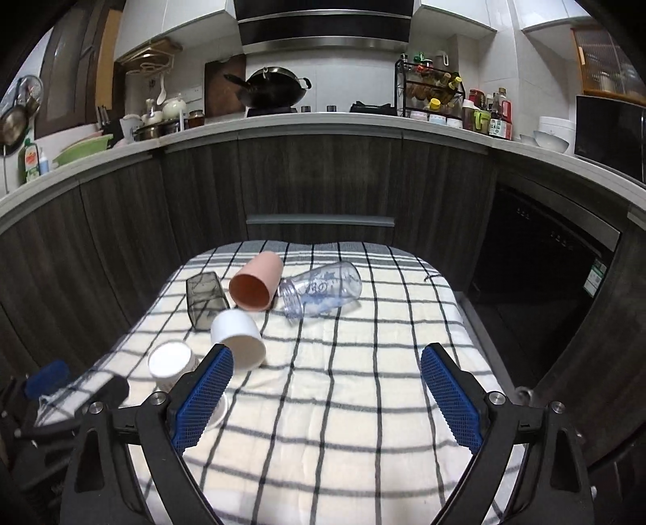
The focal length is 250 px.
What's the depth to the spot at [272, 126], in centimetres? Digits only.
74.5
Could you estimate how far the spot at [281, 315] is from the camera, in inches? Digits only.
15.5
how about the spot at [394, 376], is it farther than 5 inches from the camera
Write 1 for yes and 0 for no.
1
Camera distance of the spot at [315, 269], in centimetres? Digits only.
39.0
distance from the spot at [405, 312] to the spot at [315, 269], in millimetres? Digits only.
166
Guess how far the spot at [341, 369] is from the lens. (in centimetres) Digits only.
30.7
